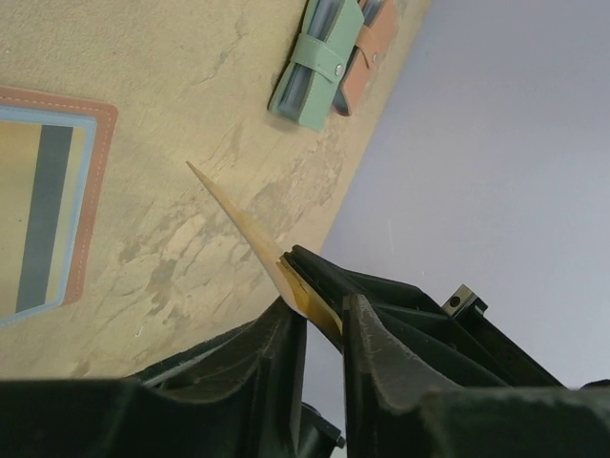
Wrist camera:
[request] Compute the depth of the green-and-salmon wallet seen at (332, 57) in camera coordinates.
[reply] Looks like 32.2 cm.
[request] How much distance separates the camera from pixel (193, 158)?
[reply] It's roughly 27.5 cm from the lens.
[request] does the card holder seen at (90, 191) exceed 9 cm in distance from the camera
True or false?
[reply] true
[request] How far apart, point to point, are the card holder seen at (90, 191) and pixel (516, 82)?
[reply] 66.6 cm
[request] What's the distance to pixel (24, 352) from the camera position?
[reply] It's about 22.2 cm away.
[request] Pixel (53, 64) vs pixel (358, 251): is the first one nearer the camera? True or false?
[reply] true
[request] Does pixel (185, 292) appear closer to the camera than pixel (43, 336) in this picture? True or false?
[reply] false
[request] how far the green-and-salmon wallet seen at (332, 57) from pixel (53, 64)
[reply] That's roughly 20.6 cm.
